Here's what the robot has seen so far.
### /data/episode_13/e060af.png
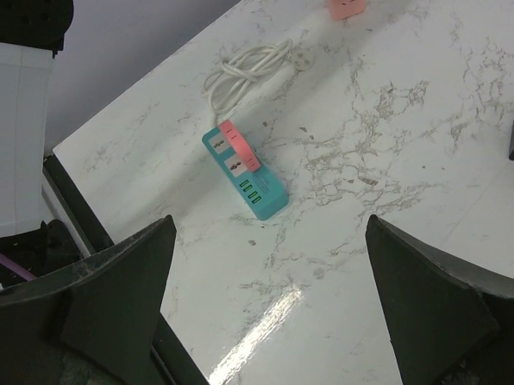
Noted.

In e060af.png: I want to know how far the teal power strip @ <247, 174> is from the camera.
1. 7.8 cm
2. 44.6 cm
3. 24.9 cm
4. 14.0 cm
2
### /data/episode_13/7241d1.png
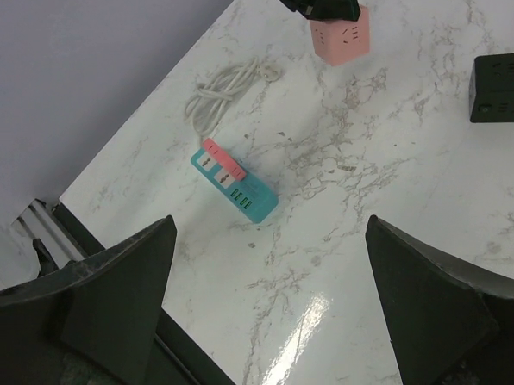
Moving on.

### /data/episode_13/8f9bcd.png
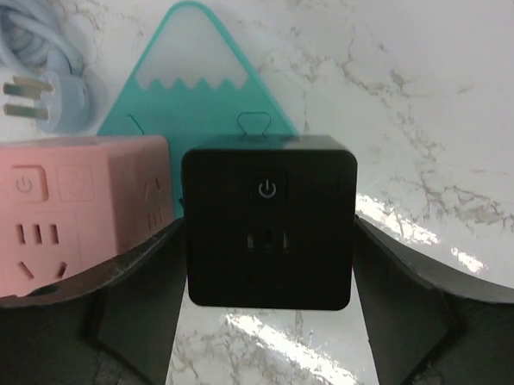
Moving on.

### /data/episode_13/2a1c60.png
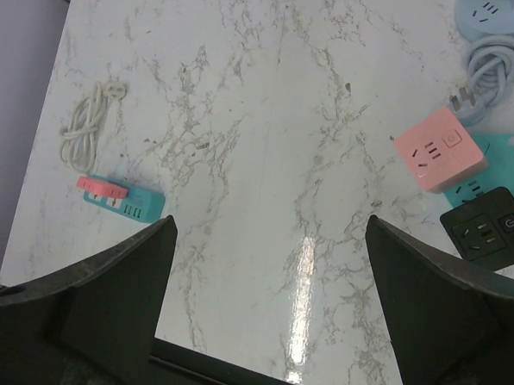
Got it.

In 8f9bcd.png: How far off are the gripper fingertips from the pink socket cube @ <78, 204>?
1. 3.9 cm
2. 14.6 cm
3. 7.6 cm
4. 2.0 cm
3
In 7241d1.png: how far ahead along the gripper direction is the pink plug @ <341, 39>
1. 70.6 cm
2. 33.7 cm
2
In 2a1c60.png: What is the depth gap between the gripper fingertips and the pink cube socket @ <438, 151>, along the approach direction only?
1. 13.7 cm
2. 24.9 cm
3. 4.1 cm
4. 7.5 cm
1
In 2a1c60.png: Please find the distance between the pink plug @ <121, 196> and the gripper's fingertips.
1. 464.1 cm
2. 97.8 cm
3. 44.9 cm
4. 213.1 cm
3
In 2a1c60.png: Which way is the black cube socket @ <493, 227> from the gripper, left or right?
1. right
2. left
1
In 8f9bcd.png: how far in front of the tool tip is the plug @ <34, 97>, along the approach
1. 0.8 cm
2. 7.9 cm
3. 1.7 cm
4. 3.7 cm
2
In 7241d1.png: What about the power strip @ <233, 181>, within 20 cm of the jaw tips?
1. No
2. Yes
1
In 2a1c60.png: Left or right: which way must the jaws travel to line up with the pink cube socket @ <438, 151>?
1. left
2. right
2
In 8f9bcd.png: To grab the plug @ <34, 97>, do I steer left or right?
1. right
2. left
2
